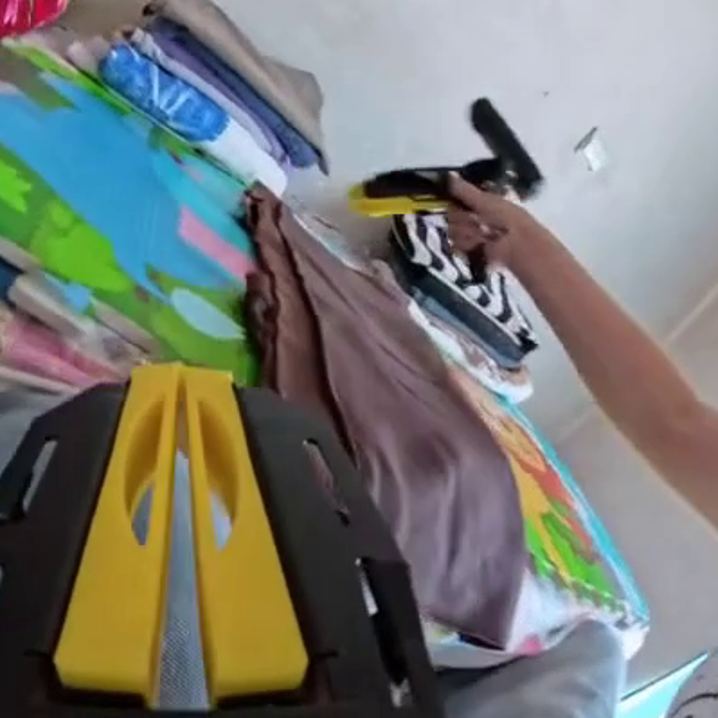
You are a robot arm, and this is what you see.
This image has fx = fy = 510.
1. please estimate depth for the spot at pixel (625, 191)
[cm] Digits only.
185.1
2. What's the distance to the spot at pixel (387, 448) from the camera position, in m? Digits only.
0.458
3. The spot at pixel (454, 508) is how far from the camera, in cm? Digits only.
49.4
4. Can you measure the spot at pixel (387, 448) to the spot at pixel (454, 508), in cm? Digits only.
10.2
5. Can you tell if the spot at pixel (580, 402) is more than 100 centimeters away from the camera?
yes
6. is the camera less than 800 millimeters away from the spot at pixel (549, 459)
no
